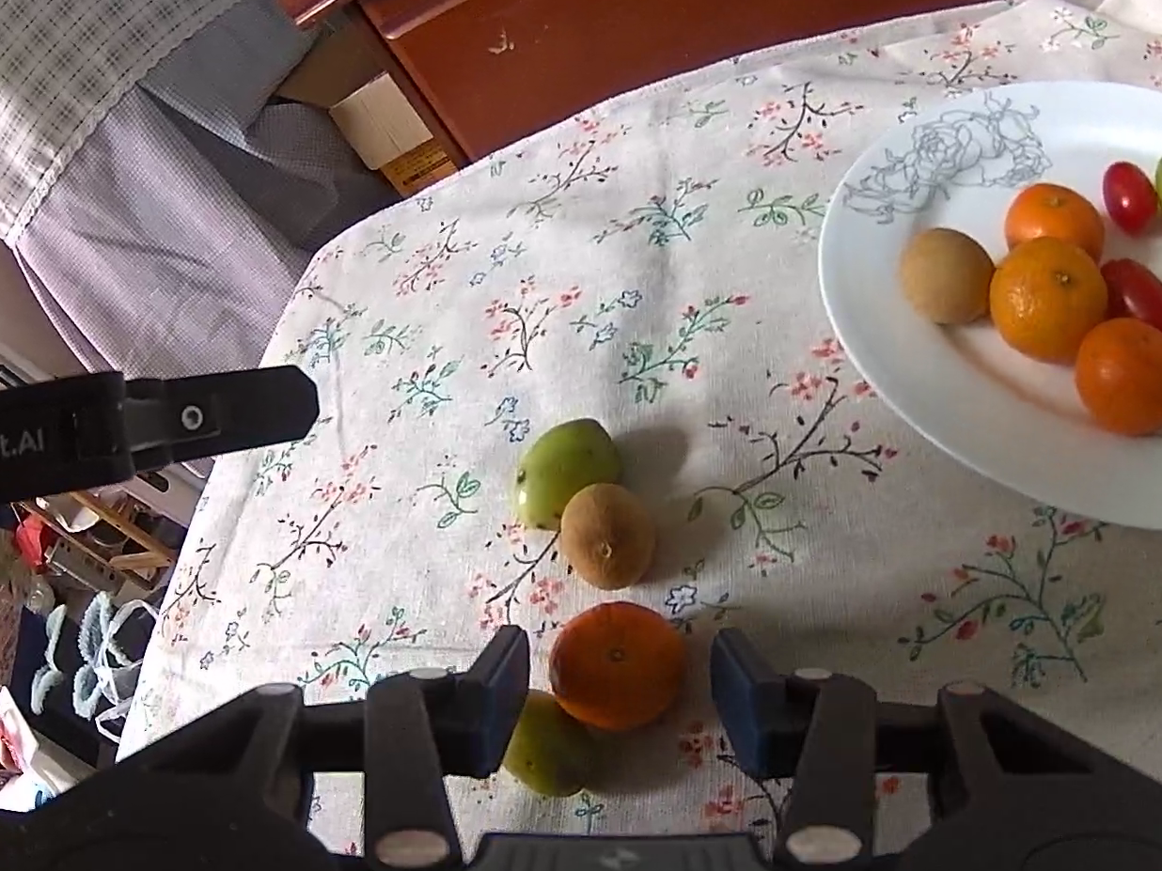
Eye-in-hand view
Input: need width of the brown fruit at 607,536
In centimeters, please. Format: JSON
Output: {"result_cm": 2.6}
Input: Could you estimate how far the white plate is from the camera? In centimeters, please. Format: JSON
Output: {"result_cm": 22.1}
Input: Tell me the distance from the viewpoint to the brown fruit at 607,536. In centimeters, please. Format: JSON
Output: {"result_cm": 18.8}
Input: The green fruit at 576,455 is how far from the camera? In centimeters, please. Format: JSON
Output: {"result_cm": 20.7}
